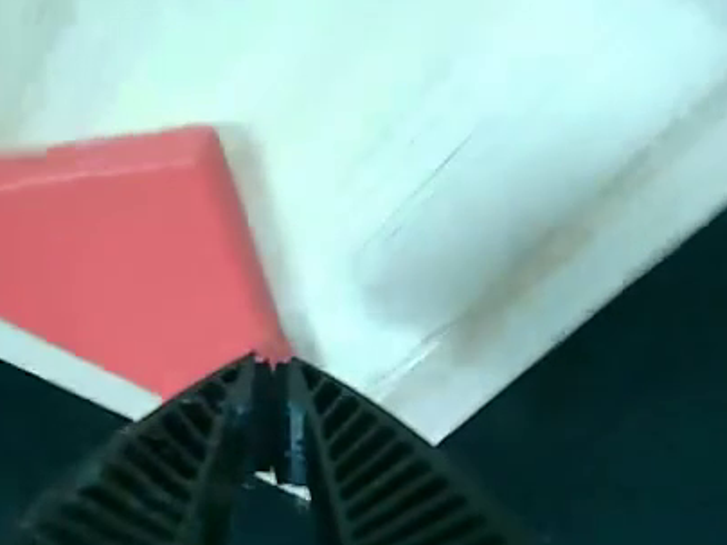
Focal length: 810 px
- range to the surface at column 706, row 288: 5.3 inches
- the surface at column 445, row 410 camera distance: 6.0 inches
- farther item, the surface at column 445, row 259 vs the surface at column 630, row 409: the surface at column 630, row 409
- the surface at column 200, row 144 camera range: 4.6 inches
